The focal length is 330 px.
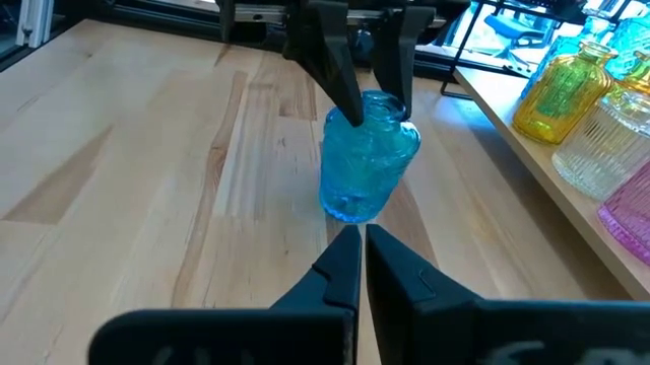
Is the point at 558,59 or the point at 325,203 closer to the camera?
the point at 325,203

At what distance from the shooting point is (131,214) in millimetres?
232

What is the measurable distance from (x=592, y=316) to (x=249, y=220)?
235 millimetres

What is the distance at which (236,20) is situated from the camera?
20.7 centimetres

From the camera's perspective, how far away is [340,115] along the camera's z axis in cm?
22.3

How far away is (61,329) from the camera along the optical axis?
0.561 ft

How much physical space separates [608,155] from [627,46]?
0.707ft

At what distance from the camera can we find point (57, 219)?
21.7 centimetres

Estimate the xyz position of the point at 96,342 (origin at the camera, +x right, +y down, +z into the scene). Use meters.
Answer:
(-0.026, 0.018, 0.036)

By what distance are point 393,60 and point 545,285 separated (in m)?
0.216

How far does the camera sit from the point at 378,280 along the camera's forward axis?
0.260 ft

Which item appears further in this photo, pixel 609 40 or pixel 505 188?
pixel 609 40

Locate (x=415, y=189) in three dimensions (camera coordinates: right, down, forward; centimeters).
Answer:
(8.3, 0.7, 32.2)

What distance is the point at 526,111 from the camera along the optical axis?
0.354 metres

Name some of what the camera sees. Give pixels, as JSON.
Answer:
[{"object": "small teal-blue glass vase", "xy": [368, 157]}]

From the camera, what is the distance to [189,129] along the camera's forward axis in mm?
317

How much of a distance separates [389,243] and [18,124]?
342 millimetres
